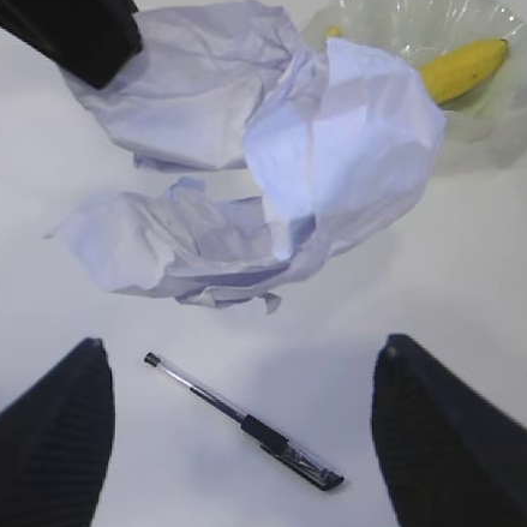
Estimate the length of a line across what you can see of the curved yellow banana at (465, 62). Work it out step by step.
Real size ≈ 3.7 cm
Opposite edges: (458, 48), (476, 84)
Apparent size = √((476 − 458)² + (84 − 48)²) = 40 px
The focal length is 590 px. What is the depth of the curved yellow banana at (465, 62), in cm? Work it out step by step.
Depth = focal length × real size / apparent size = 590 × 3.7 / 40 = 54.6 cm
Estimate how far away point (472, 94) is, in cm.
56.5
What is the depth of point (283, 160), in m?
0.174
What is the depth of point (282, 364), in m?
0.405
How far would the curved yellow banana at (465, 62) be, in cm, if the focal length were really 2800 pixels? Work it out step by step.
Depth = focal length × real size / apparent size = 2800 × 3.7 / 40 = 259.0 cm
